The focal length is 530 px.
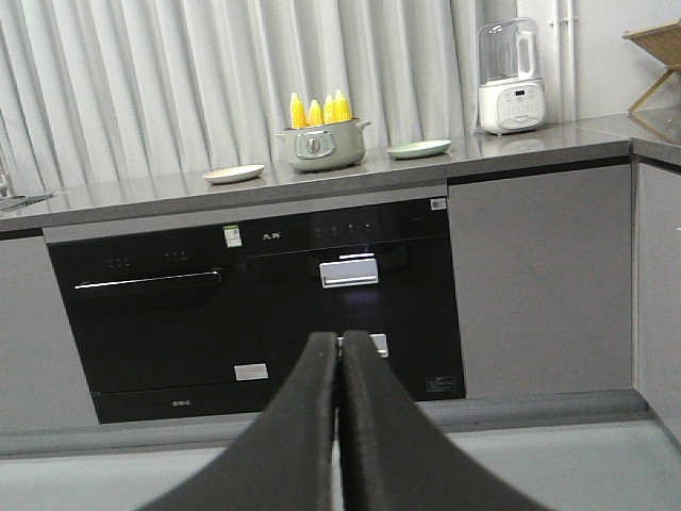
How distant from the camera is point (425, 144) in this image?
5.545 ft

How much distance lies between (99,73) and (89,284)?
3.116 feet

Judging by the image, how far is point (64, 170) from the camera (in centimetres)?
218.8

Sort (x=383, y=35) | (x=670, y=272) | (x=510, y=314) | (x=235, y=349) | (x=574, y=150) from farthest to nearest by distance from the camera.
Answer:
1. (x=383, y=35)
2. (x=235, y=349)
3. (x=510, y=314)
4. (x=574, y=150)
5. (x=670, y=272)

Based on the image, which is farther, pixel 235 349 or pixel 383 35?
pixel 383 35

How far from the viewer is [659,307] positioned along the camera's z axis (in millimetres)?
1318

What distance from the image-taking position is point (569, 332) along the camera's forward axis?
1.507 metres

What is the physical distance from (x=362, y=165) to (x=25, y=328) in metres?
1.172

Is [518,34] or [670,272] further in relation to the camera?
[518,34]

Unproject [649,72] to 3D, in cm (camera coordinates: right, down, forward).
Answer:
(108.8, -58.8, 186.3)

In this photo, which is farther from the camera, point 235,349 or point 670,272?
point 235,349

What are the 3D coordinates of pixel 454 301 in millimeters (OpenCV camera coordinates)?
(330, 179, 1514)

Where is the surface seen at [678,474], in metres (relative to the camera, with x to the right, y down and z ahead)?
(0.847, 0.588, 1.322)

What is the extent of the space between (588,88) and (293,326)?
4.410 feet

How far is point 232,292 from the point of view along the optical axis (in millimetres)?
1568

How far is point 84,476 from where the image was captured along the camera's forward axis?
5.508 ft

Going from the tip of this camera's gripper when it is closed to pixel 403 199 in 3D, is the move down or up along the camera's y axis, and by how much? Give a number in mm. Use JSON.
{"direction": "up", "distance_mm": 140}

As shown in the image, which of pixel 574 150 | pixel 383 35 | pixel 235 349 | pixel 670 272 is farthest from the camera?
pixel 383 35

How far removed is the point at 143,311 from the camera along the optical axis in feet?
5.287

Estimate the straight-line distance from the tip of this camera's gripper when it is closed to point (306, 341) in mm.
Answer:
1506

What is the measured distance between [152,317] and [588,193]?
129.5cm

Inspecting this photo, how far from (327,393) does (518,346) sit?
5.130ft

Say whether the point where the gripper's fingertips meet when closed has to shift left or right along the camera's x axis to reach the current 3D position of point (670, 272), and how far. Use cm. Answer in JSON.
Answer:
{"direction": "right", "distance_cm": 76.7}

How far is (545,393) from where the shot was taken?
157.3 cm

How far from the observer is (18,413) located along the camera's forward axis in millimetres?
1767

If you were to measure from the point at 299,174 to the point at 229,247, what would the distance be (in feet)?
1.007

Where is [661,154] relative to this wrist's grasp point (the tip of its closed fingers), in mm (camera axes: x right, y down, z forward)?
(724, -222, 1076)
